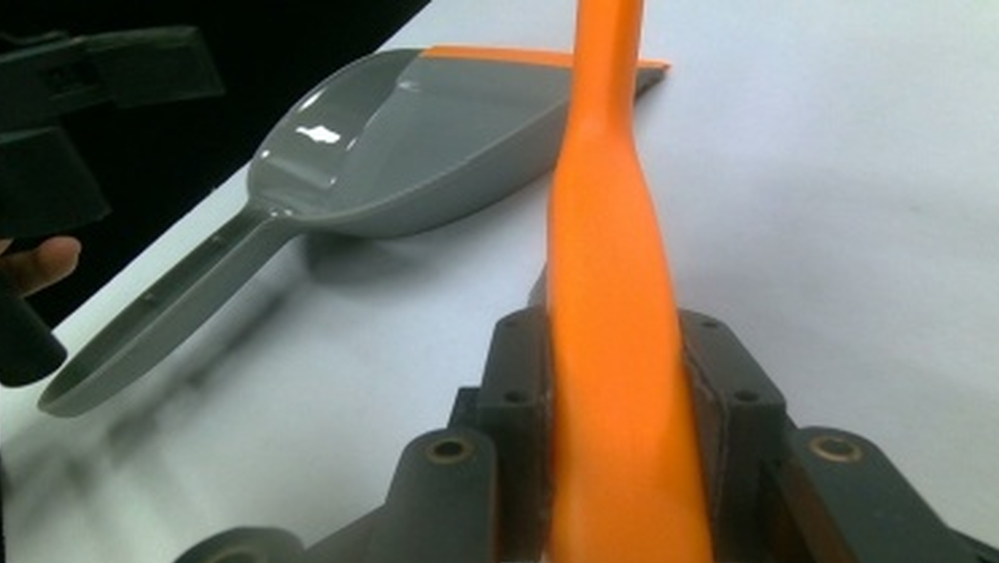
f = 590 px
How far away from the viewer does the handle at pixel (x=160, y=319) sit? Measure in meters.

0.214 meters

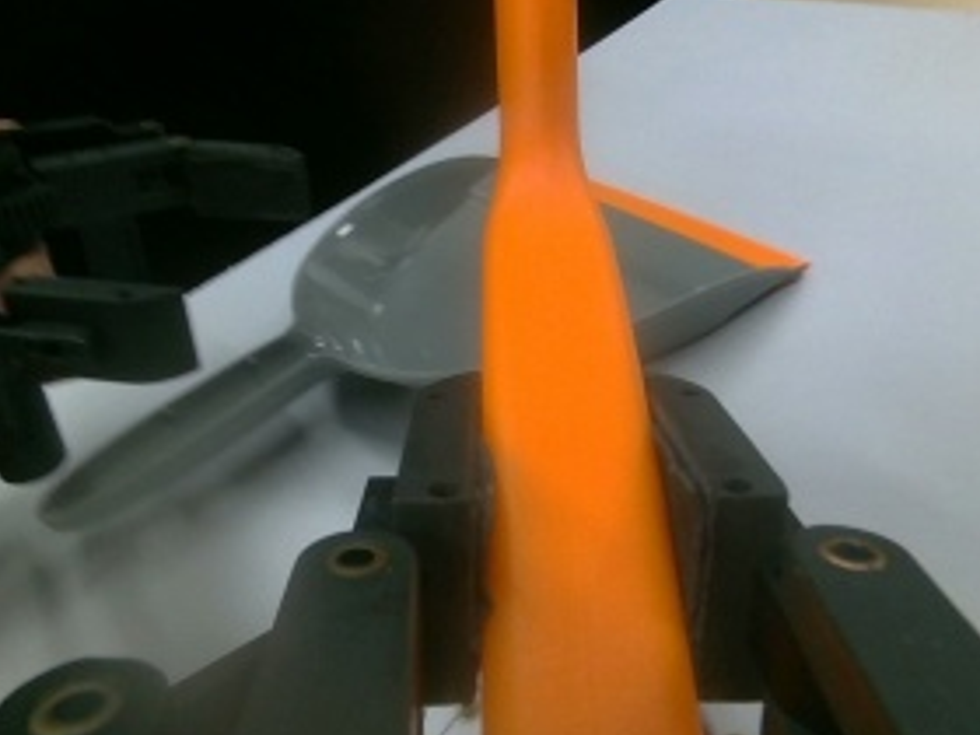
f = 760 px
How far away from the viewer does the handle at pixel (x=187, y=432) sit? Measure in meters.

0.253 meters

